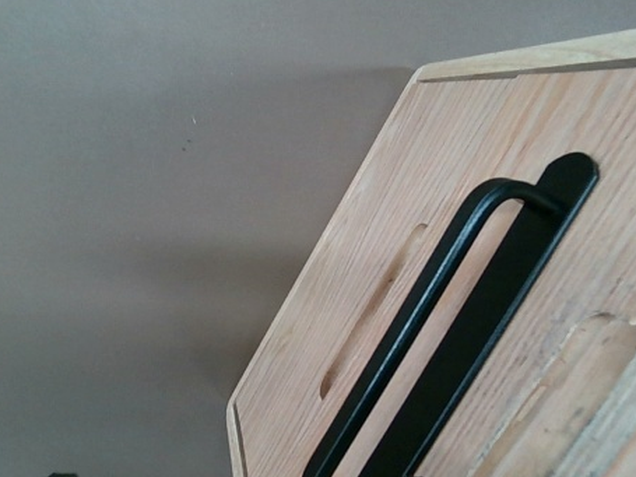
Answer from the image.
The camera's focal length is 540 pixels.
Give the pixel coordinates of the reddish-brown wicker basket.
Not in this picture.
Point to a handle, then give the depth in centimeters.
x=438, y=360, 23.7 cm
